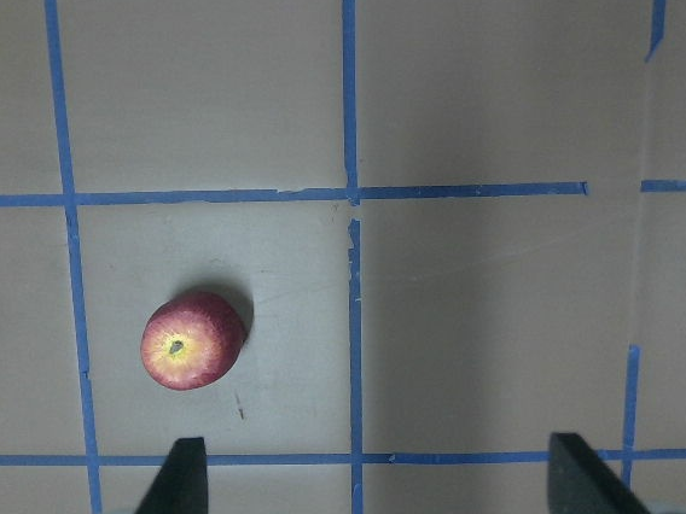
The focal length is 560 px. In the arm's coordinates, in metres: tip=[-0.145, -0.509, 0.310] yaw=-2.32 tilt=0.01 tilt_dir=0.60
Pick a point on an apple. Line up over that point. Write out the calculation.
Apple: at (195, 337)
Going straight down, the gripper lands at: (353, 271)
Error right in the image ≈ -0.122 m
Error up in the image ≈ -0.039 m
Image right, in the arm's axes = (cos(yaw), sin(yaw)) = (cos(-2.32), sin(-2.32)) = (-0.681, -0.732)
Image up, in the arm's axes = (-sin(yaw), cos(yaw)) = (0.732, -0.681)
Move = error right × image right + error up × image up = -0.122 × (-0.681, -0.732) + (-0.039) × (0.732, -0.681) = (0.055, 0.116) m
Target = tip + move = (-0.145, -0.509) + (0.055, 0.116) = (-0.090, -0.393) m
Length of the move = √(0.055² + 0.116²) = 0.128 m
Lined up before moving (within 0.02 m)? 0.128 ≥ 0.02, so no
